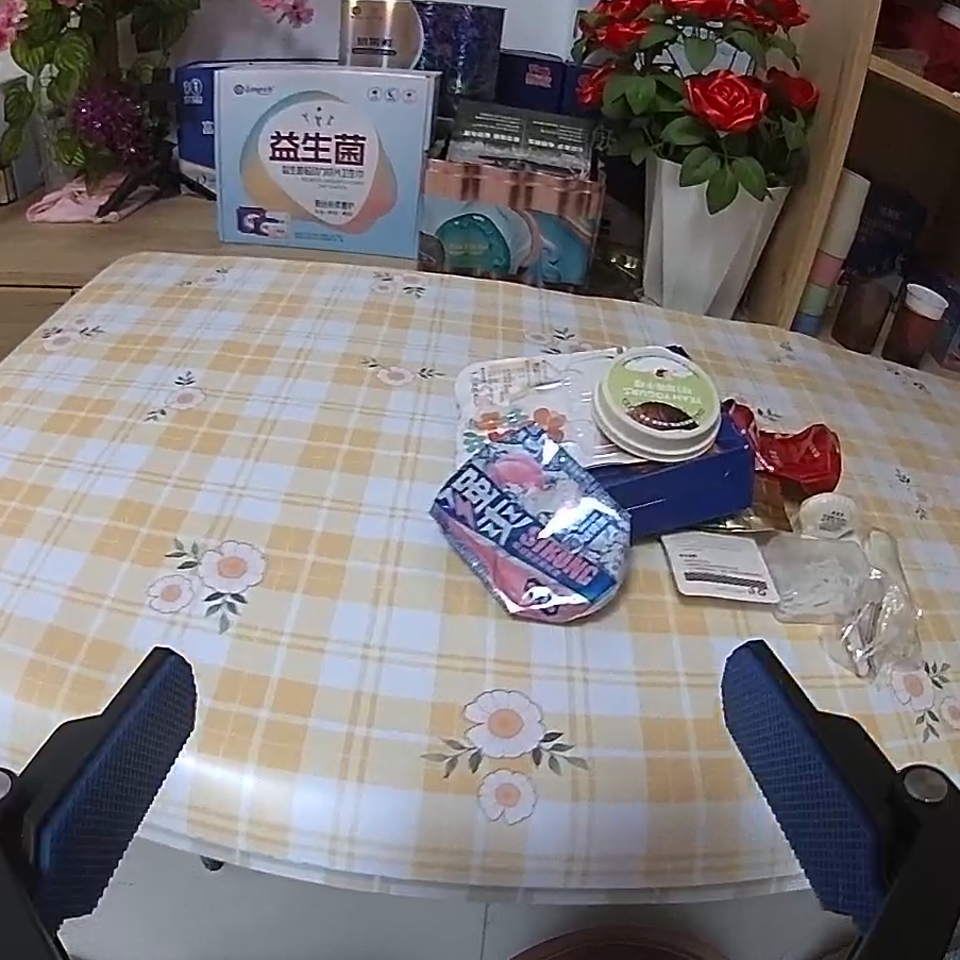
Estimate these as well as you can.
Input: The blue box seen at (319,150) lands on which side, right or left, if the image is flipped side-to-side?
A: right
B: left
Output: A
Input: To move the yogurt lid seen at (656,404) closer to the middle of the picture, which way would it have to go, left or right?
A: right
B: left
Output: B
